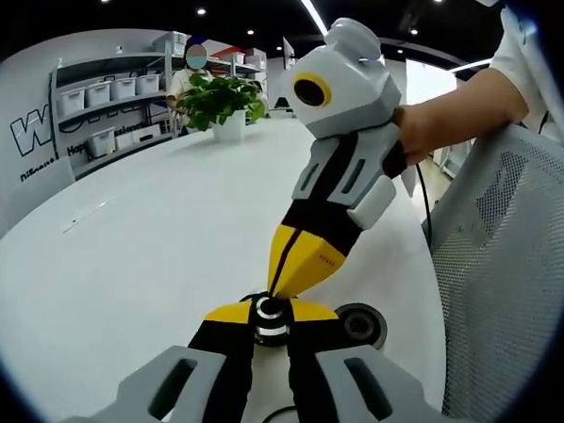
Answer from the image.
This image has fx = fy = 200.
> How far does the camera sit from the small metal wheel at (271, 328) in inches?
4.4 inches.
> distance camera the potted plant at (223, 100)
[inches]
24.9 inches.
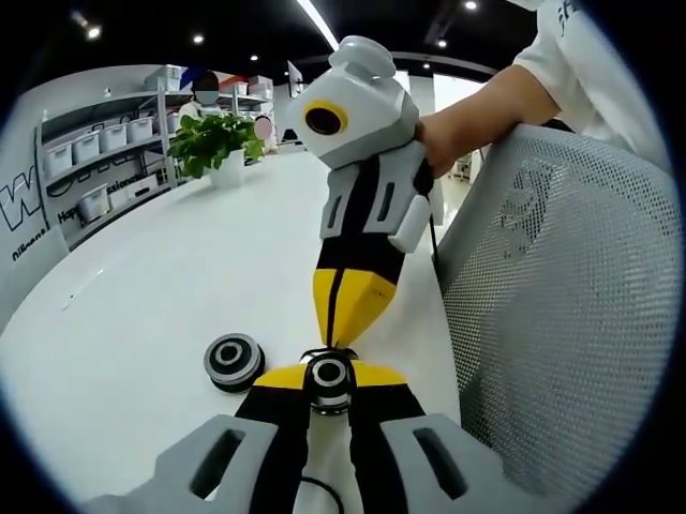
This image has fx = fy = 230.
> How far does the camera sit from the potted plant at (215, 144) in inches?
23.4 inches.
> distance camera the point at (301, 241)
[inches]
11.8 inches.
